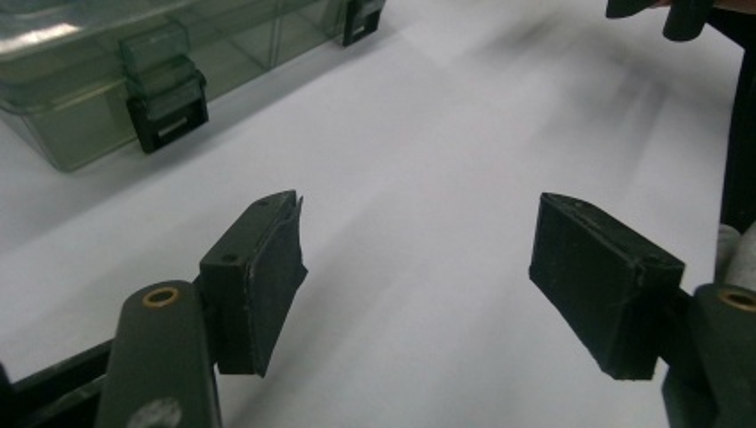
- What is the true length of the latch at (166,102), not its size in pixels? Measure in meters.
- 0.040 meters
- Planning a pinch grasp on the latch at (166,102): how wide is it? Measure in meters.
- 0.024 meters
